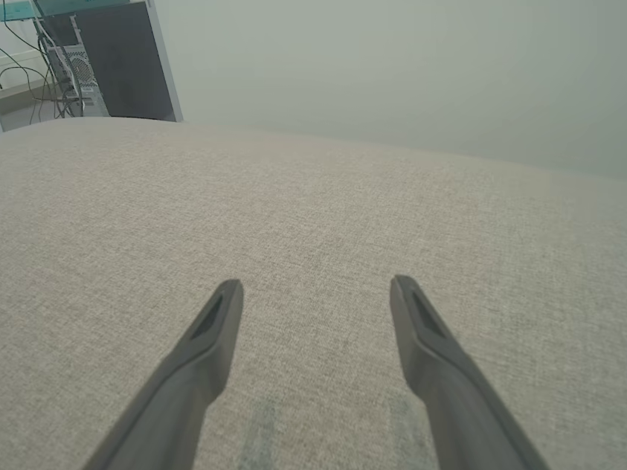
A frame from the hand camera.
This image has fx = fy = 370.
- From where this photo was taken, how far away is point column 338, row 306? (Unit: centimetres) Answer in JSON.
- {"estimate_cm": 16.4}
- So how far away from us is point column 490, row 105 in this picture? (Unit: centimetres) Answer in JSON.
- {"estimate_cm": 54.0}
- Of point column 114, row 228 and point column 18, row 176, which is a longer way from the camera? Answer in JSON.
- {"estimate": "point column 18, row 176"}
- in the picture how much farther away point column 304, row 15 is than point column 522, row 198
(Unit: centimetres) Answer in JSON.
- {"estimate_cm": 35.0}
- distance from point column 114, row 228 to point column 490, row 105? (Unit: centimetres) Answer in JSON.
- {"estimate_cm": 53.3}
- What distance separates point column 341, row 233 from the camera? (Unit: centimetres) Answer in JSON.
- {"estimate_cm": 21.0}
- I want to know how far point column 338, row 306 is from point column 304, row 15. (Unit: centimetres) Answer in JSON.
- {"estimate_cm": 57.6}
